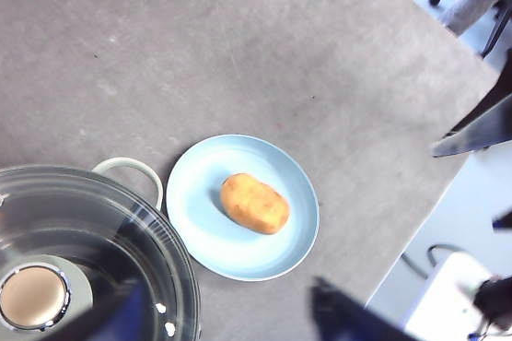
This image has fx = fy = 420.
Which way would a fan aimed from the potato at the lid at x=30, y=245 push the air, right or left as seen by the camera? left
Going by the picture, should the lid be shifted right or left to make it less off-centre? right
